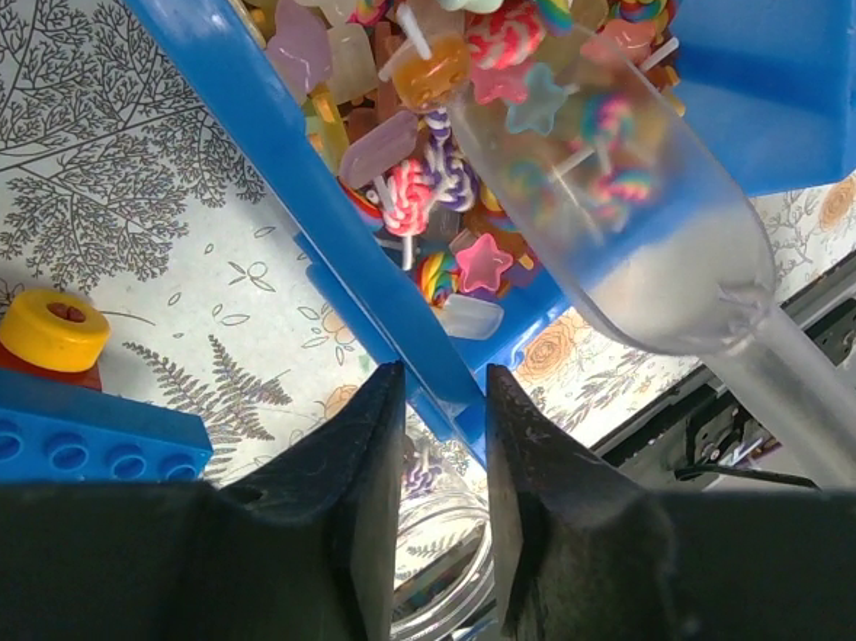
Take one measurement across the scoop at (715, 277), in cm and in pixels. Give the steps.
Physical size ≈ 5.0 cm
Edge pixels: (625, 344), (767, 240)
Size in pixels = √((767 − 625)² + (344 − 240)²) = 176 px
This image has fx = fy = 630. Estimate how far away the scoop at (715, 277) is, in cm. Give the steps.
Depth = focal length × physical size ÷ size in pixels = 630 × 5.0 ÷ 176 = 17.9 cm
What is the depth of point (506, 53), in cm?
16.4
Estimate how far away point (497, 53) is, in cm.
16.4
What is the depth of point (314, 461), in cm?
8.6
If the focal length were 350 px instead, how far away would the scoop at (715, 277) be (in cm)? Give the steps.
Depth = focal length × physical size ÷ size in pixels = 350 × 5.0 ÷ 176 = 9.9 cm
